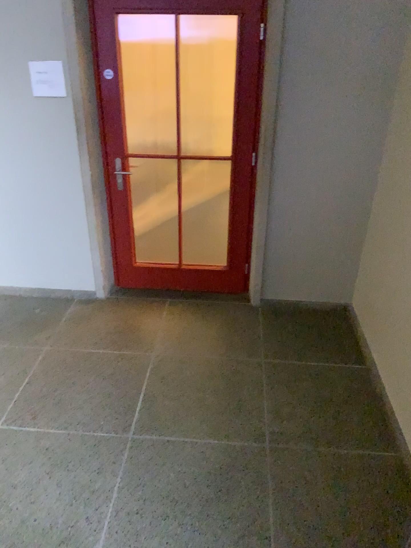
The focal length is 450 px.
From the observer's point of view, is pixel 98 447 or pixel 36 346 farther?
pixel 36 346

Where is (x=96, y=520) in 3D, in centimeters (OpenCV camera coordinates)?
(-47, 111, 199)

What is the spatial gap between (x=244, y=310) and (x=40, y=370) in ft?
4.93

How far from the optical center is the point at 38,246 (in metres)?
3.46

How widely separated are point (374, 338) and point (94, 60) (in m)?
2.51

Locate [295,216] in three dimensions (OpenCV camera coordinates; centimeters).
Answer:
(64, -36, 318)

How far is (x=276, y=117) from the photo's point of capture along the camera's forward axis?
9.39ft

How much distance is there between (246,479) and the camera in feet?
7.17

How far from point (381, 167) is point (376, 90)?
1.56ft

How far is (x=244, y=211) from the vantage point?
11.0 feet

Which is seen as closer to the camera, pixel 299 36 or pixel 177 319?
pixel 299 36

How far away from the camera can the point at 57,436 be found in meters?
2.40

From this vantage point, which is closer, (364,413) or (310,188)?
(364,413)

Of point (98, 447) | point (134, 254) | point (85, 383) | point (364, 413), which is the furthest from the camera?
point (134, 254)

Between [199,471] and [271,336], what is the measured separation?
1.21 meters

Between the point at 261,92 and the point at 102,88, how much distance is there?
3.45ft

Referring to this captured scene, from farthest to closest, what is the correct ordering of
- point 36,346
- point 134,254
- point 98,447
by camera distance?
point 134,254
point 36,346
point 98,447

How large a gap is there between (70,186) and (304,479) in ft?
7.74

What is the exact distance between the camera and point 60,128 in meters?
3.01

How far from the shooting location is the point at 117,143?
3.22 metres

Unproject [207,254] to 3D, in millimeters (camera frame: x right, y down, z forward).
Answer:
(24, -104, 3564)

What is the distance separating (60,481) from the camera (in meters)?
2.16

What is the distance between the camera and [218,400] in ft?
8.69
